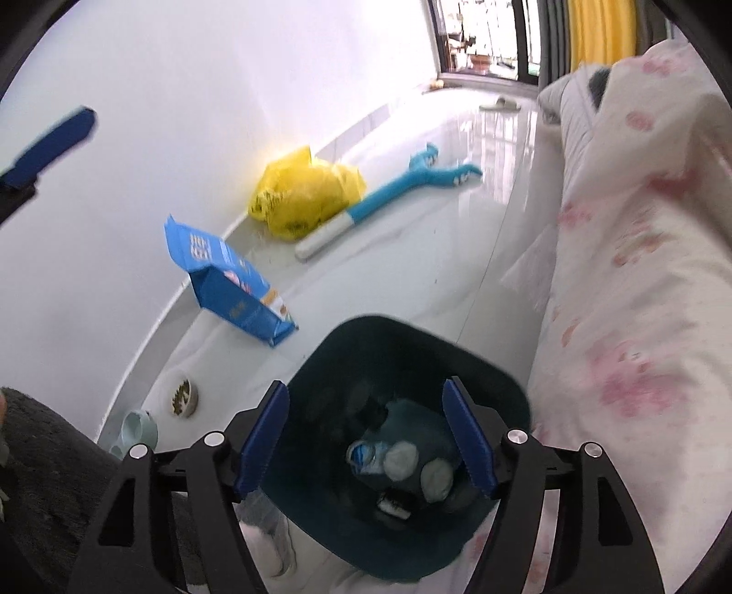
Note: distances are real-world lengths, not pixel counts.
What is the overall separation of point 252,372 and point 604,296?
26.02 inches

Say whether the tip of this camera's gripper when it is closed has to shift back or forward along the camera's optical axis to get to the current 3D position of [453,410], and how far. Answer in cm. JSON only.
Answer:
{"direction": "back", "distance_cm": 3.1}

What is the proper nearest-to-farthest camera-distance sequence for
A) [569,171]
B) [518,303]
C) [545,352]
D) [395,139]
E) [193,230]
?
[545,352] < [569,171] < [193,230] < [518,303] < [395,139]

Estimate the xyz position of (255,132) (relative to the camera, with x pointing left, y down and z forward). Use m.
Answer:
(0.341, -0.543, 0.698)

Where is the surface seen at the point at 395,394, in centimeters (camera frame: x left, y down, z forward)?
(-5.6, 15.7, 49.1)

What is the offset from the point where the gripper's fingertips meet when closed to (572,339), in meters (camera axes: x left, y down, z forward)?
(-0.166, -0.011, 0.052)

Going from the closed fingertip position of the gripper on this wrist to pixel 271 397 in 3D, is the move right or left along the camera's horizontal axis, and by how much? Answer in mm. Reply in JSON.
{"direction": "left", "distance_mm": 36}

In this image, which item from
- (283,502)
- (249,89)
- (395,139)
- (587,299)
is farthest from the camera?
(395,139)

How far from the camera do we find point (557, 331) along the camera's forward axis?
21.9 centimetres

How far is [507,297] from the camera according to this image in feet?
1.848

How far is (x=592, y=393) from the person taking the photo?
0.122 m

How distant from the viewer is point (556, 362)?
0.195 m

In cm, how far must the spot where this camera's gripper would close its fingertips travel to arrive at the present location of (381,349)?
19.9

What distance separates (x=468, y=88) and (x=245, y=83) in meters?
1.536

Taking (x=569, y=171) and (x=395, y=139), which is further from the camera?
(x=395, y=139)

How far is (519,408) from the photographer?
0.692 ft

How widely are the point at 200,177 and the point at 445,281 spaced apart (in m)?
0.710

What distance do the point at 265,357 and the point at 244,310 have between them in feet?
0.500

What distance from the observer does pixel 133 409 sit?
61.2 cm

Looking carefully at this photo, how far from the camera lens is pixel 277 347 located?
0.638 meters

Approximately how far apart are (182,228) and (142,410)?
0.575 meters

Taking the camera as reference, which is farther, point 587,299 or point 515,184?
point 515,184

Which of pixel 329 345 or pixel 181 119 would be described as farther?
pixel 181 119

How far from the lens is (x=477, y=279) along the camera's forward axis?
607 mm

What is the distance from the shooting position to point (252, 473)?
0.066m

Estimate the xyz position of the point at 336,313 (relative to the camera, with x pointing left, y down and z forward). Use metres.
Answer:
(0.066, 0.013, 0.649)

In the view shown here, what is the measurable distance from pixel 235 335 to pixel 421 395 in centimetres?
50.5
